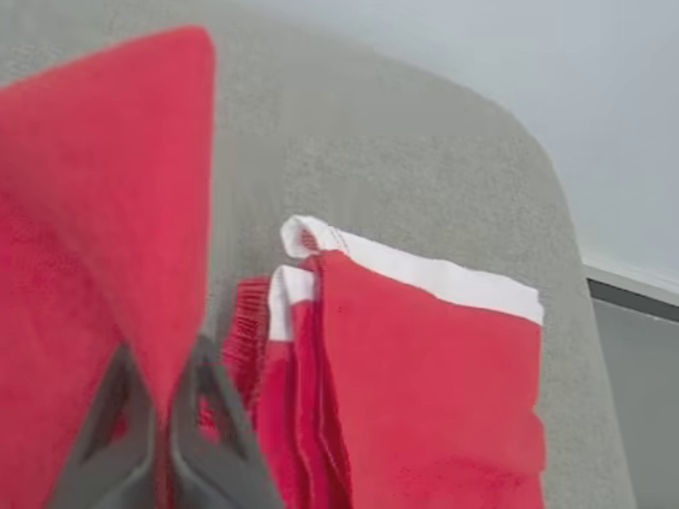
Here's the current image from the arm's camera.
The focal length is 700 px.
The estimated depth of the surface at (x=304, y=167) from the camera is 34.9 centimeters.
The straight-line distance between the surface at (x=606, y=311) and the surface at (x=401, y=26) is 58.2 centimeters.
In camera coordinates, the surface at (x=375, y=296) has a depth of 26.0 centimeters.
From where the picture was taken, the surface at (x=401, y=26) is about 59.2 centimeters away.
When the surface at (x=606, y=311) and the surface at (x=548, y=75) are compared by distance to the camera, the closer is the surface at (x=548, y=75).
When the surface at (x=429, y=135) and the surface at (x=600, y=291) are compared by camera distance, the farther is the surface at (x=600, y=291).
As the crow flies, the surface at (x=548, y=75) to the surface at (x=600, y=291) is 42.6 centimeters.
